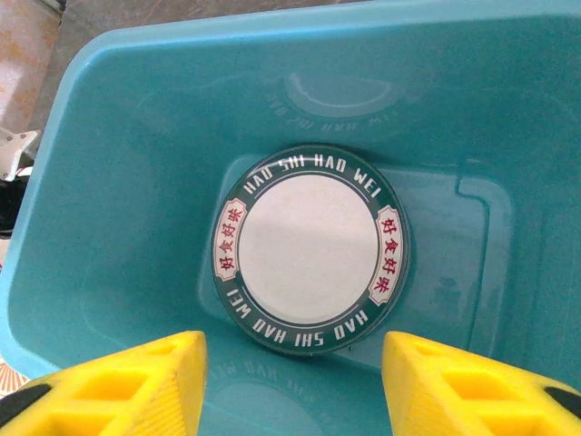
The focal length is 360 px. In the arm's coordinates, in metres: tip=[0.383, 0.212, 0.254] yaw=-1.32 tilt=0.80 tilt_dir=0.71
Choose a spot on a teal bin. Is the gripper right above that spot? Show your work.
Teal bin: at (455, 94)
Going straight down, the gripper lands at: (407, 316)
Error right in the picture ~ 0.050 m
Error up in the picture ~ 0.123 m
Picture right, in the arm's axes = (cos(yaw), sin(yaw)) = (cos(-1.32), sin(-1.32)) = (0.248, -0.969)
Picture up, in the arm's axes = (-sin(yaw), cos(yaw)) = (0.969, 0.248)
Move = error right * picture right + error up * picture up = 0.050 * (0.248, -0.969) + 0.123 * (0.969, 0.248) = (0.132, -0.018) m
New position = tip + move = (0.383, 0.212) + (0.132, -0.018) = (0.515, 0.194) m
Distance to move = sqrt(0.132**2 + (-0.018)**2) = 0.133 m
Lined up (within 0.02 m)? 0.133 >= 0.02, so no
